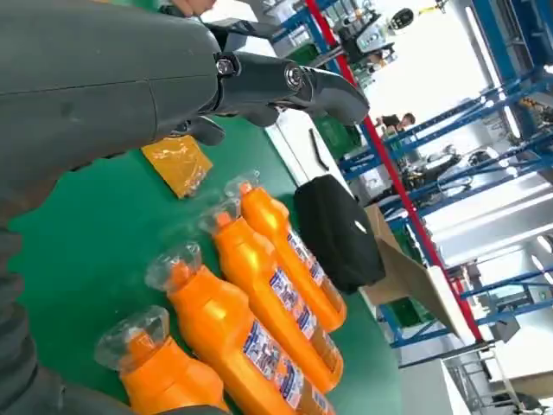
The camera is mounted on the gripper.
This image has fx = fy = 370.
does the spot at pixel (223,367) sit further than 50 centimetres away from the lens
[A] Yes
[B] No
B
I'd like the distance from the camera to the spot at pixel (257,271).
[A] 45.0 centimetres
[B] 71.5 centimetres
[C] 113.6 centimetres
A
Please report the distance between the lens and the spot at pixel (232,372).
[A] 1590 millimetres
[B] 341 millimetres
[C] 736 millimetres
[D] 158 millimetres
B
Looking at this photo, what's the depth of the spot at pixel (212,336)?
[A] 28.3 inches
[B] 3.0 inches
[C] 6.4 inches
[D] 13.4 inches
D
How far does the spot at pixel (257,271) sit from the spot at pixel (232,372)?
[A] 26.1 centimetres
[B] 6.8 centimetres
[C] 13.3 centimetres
C
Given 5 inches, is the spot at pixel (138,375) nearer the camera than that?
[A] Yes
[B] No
B
